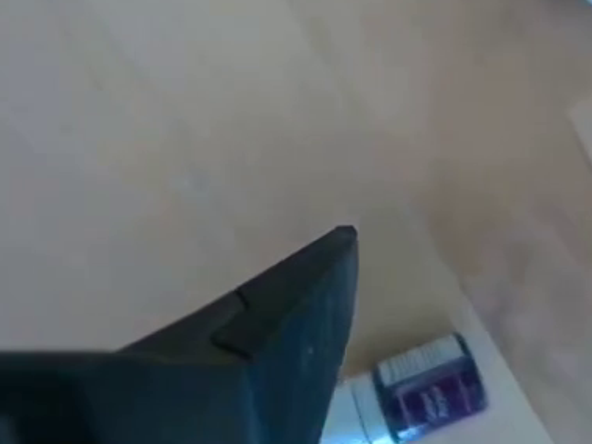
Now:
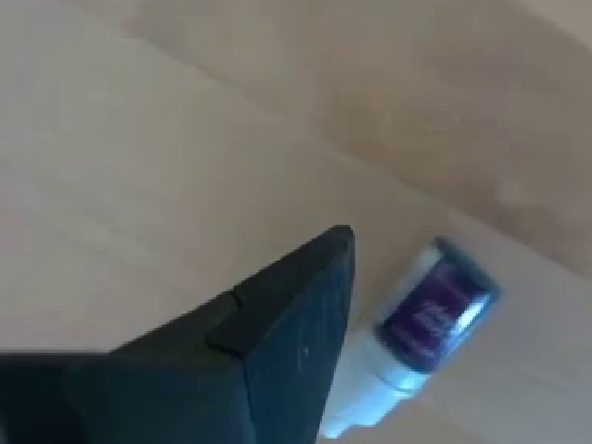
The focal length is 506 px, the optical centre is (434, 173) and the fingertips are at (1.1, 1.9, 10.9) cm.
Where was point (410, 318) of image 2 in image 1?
[414, 390]
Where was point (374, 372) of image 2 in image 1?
[361, 424]
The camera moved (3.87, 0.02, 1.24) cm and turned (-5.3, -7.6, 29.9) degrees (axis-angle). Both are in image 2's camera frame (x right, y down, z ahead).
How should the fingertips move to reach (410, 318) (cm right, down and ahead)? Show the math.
Same point in image 1: (414, 390)
Lens distortion: small
Without the rotation = (414, 390) rotated by (5.3, 7.6, -29.9) degrees = (575, 306)
Shift in x = 575 - 410 = 165 px
Pixels from centre = 575 - 434 = 141 px
Depth = (focal length × move right - pixels from centre × move ahead) / shift = (506 × 3.87 - 141 × 1.24) / 165 = (1958.22 - 174.84) / 165 = 1783.38 / 165 = 10.8 cm
Right of the camera = (x - centre x) × depth / focal length = (410 - 434) × 10.8 / 506 = -0.5 cm
Down from the camera = (y - centre y) × depth / focal length = (318 - 173) × 10.8 / 506 = 3.1 cm
From the fingertips = (right, down, depth) - fingertips = (-0.5, 3.1, 10.8) - (1.1, 1.9, 10.9) = (-1.6, 1.2, -0.1) cm
Is that point where the fingertips would close? maybe
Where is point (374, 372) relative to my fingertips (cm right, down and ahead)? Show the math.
Same point in image 1: (361, 424)
Lens distortion: small
Without the rotation = (361, 424) rotated by (5.3, 7.6, -29.9) degrees = (545, 357)
Shift in x = 545 - 374 = 171 px
Pixels from centre = 545 - 434 = 111 px
Depth = (focal length × move right - pixels from centre × move ahead) / shift = (506 × 3.87 - 111 × 1.24) / 171 = (1958.22 - 137.64) / 171 = 1820.58 / 171 = 10.6 cm
Right of the camera = (x - centre x) × depth / focal length = (374 - 434) × 10.6 / 506 = -1.3 cm
Down from the camera = (y - centre y) × depth / focal length = (372 - 173) × 10.6 / 506 = 4.2 cm
From the fingertips = (right, down, depth) - fingertips = (-1.3, 4.2, 10.6) - (1.1, 1.9, 10.9) = (-2.4, 2.3, -0.3) cm
Is that point where the fingertips would close? no
